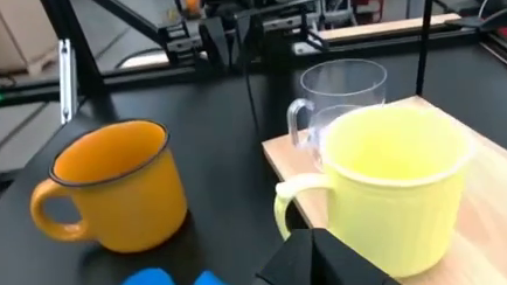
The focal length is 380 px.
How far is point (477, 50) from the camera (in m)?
0.621
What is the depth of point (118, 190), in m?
0.318
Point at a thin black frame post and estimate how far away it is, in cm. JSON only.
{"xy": [89, 78], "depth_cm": 69.4}
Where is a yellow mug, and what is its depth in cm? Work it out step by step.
Position in the image: (131, 199)
Opposite edges: (32, 213), (176, 174)
Size in the image = sqrt((176 - 32)^2 + (213 - 174)^2) = 149 px
True size: about 13.1 cm
Depth = focal length * true size / size in the image = 380 * 13.1 / 149 = 33.4 cm
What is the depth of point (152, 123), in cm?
36.9
